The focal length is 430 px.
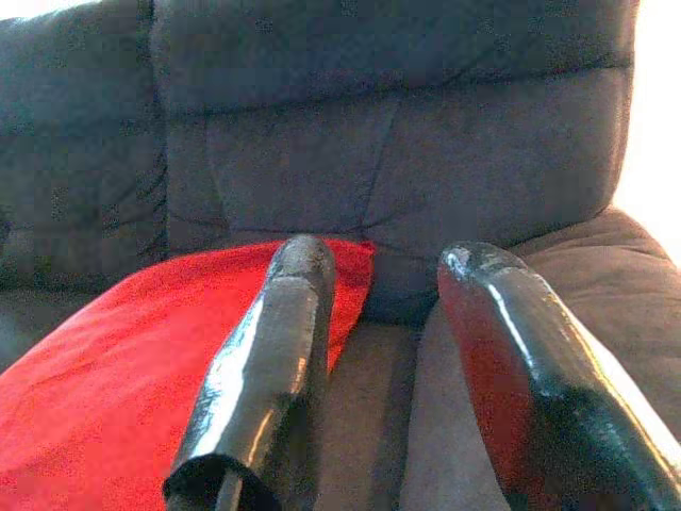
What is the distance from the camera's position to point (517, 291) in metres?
0.07

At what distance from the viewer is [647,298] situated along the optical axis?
35.4cm

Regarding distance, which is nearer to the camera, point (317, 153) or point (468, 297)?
point (468, 297)

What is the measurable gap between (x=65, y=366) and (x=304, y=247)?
0.42 m

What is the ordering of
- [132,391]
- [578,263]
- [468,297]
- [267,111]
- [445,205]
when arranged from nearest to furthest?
[468,297] → [132,391] → [578,263] → [445,205] → [267,111]

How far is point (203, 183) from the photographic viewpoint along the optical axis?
65.3cm

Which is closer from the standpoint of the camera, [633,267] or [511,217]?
[633,267]

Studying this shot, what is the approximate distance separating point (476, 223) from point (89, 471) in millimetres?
436

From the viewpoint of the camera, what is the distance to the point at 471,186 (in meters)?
0.50

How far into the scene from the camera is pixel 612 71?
470mm

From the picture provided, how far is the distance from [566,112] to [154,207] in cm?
61.4

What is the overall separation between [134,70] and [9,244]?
44.7 cm

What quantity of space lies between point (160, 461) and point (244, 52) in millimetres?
497

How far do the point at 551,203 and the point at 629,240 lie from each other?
0.09 m

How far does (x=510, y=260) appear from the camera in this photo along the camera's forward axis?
3.16 inches

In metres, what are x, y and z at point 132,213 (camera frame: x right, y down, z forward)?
(-0.351, -0.060, 0.719)

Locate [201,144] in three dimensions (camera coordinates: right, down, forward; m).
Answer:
(-0.212, -0.160, 0.652)

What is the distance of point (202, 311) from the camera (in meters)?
0.45

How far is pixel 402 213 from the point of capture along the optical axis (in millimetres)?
535

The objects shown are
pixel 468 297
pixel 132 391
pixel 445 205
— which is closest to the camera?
pixel 468 297

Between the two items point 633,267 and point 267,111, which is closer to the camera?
point 633,267

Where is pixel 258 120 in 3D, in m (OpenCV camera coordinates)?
(-0.118, -0.184, 0.612)

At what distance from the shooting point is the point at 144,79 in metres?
0.67
